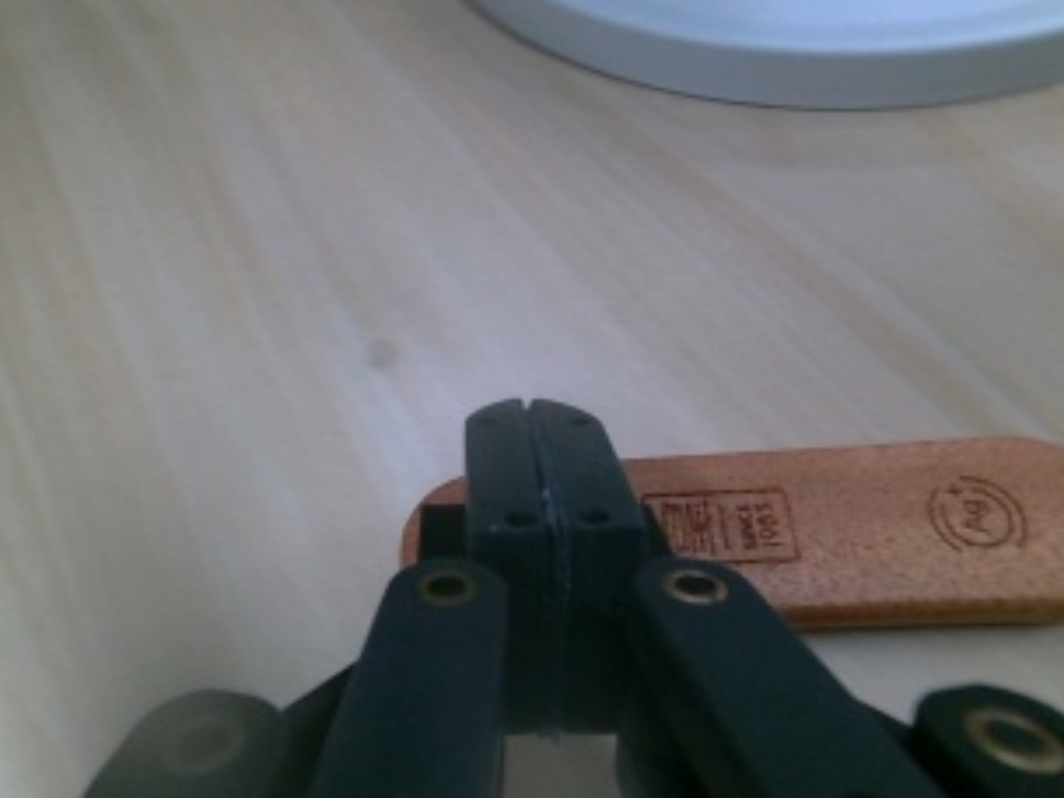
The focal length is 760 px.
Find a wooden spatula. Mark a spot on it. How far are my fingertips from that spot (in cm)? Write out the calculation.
Where the fingertips would meet: pixel (520, 476), depth ≈ 11.2 cm
Wooden spatula: pixel (950, 533), depth ≈ 10.1 cm
Ahead = object depth - fingertip depth = 10.1 - 11.2 = -1.1 cm
Right of the fingertips ≈ 5.7 cm
Down from the fingertips ≈ 0.7 cm
Total distance = √(ahead² + right² + down²) = √((-1.1)² + 5.7² + 0.7²) = 5.8 cm
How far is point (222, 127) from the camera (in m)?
0.176
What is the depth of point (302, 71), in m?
0.182
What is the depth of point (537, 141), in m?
0.159
